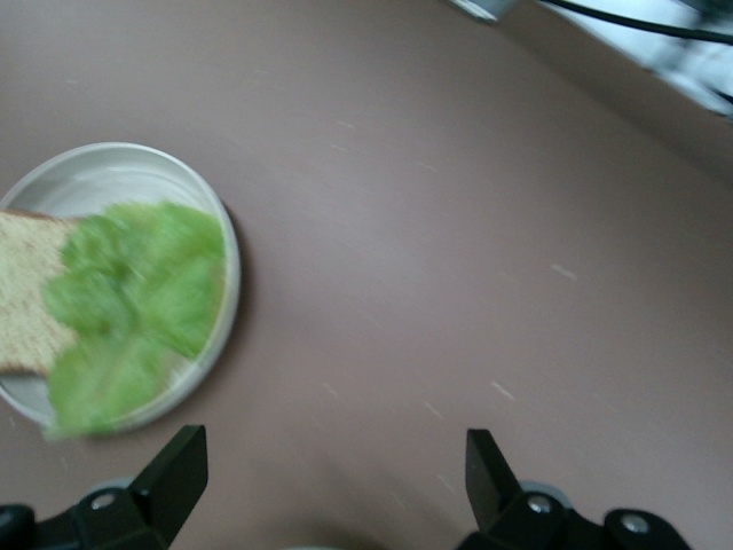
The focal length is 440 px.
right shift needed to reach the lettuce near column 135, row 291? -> no
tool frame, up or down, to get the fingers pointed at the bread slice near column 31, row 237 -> In the gripper frame, pointing straight at the bread slice near column 31, row 237 requires the gripper to move up.
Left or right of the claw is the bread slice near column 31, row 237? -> In this image, the bread slice near column 31, row 237 sits on the gripper's left.
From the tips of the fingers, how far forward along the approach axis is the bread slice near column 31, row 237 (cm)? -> Along the gripper's pointing direction, the bread slice near column 31, row 237 lies ahead of the fingertips by 15cm.
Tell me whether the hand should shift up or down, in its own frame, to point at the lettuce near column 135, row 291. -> To aim directly at the lettuce near column 135, row 291, the end effector must shift, in its own frame, up.
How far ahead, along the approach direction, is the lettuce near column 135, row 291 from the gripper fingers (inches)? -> Along the gripper's pointing direction, the lettuce near column 135, row 291 lies ahead of the fingertips by 6in.
